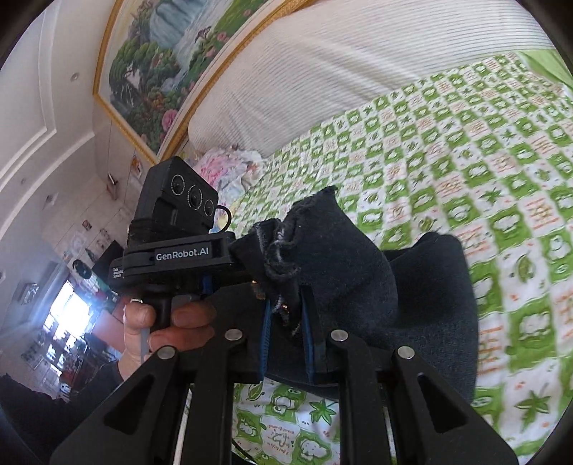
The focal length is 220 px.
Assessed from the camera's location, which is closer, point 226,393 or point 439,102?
point 226,393

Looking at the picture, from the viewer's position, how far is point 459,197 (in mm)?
179

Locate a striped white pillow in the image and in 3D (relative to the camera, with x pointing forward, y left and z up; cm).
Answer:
(322, 64), at (43.5, -9.6, 44.2)

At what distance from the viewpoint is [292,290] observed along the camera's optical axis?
0.337 feet

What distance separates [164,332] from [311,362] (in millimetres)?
94

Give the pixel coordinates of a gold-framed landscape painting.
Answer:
(157, 64)

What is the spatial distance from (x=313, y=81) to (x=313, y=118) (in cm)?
11.3

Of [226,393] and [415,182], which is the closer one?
[226,393]

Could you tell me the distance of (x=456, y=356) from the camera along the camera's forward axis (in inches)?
3.42

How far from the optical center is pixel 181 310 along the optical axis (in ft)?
0.390

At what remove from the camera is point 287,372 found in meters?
0.136

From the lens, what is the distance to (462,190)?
0.182 m

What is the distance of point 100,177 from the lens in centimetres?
212.7

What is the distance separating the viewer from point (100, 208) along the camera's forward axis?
2169 mm

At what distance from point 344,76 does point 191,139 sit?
2.175 ft

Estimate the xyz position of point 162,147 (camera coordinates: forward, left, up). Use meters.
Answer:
(1.245, 0.829, 0.600)

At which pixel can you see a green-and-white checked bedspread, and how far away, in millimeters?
(465,171), 191 millimeters

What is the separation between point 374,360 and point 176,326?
113 millimetres

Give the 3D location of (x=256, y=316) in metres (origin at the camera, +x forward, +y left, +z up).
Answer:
(0.089, 0.012, -0.034)

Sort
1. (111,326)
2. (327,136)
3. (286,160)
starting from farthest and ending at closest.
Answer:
(111,326)
(286,160)
(327,136)
